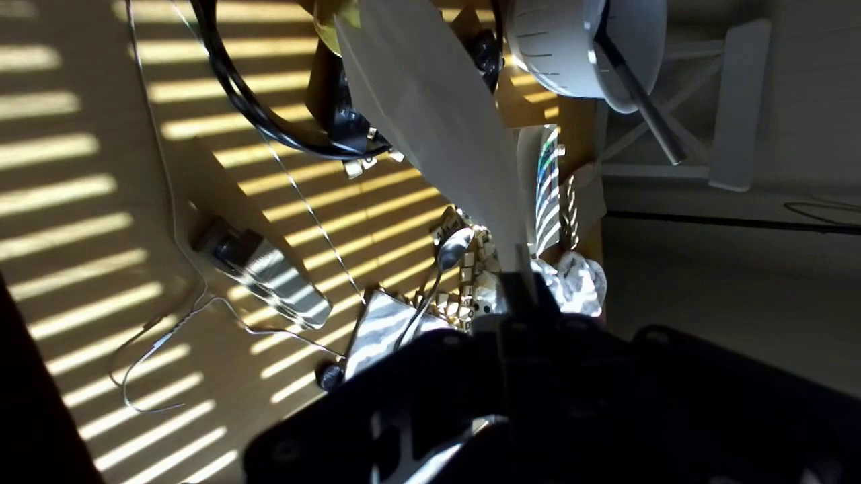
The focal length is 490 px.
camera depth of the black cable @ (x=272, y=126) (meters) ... 0.452
